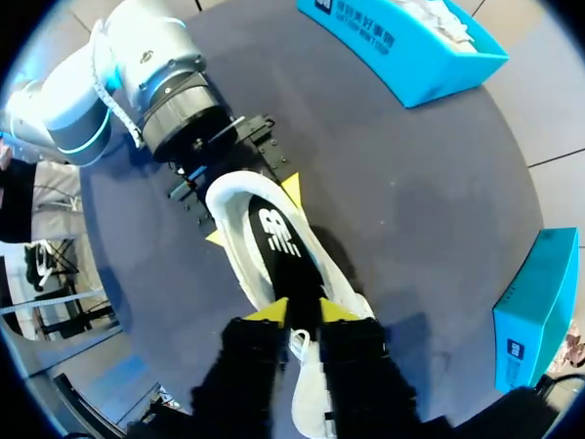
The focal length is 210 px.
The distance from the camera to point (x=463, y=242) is 23.9 cm.
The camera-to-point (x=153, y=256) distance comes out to 26.1 cm.
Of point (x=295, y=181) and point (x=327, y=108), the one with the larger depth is point (x=327, y=108).
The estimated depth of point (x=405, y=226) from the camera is 24.6 cm.
